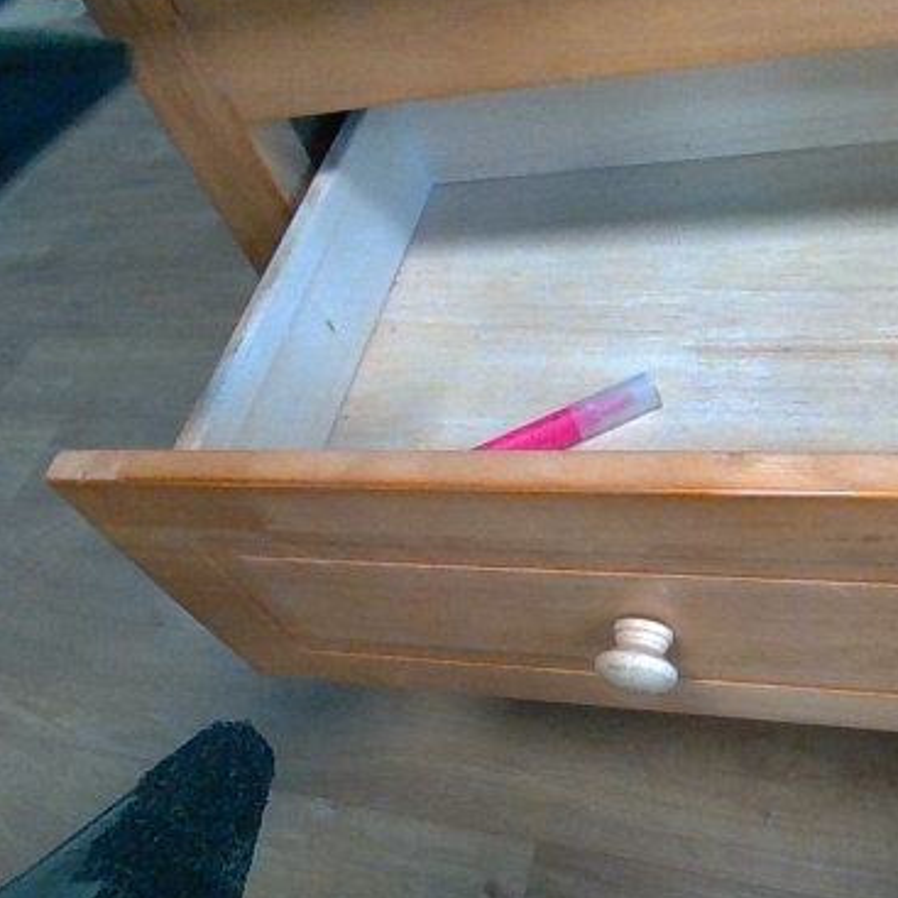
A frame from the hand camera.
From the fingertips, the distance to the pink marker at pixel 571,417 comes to 30.7 centimeters.
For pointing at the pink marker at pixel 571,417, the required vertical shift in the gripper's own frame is down.
